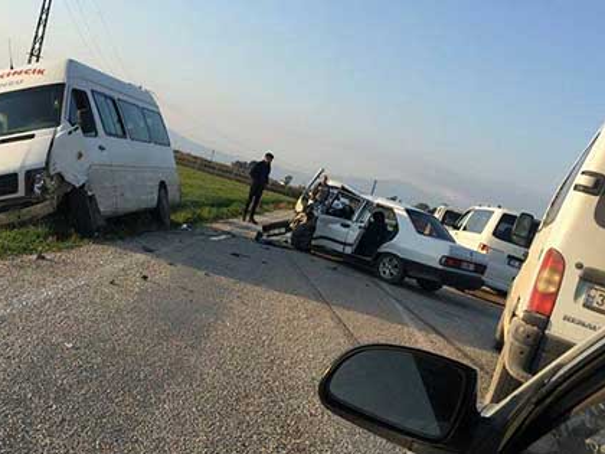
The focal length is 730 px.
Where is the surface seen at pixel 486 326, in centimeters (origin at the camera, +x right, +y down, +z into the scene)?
(278, 151, 1136)

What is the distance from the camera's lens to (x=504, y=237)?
15.2 meters

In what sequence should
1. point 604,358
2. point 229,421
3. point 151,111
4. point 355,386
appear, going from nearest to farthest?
1. point 604,358
2. point 355,386
3. point 229,421
4. point 151,111

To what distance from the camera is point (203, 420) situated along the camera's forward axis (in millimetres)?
4323

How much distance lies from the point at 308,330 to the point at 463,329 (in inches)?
142

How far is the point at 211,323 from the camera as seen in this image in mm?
6713

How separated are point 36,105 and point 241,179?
1712 inches

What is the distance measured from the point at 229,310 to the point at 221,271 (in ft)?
7.85

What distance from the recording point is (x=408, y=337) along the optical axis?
8.16 metres

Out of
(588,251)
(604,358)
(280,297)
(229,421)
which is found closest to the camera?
(604,358)

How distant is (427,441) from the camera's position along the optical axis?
1.82 m

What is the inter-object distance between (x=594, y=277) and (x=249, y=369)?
2.55 m

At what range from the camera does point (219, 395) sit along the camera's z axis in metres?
4.82

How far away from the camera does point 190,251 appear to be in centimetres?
1115

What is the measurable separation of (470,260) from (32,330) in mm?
9146

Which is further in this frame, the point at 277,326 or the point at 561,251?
the point at 277,326

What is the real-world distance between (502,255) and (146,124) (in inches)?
298

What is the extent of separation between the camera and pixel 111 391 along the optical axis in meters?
4.46

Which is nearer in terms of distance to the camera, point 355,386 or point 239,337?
point 355,386

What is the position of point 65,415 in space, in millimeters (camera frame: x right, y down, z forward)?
(-1296, 1033, 3940)

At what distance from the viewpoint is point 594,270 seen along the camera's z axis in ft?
17.0

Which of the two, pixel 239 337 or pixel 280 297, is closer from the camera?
pixel 239 337

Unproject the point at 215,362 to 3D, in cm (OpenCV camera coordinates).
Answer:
(-66, 103, 554)
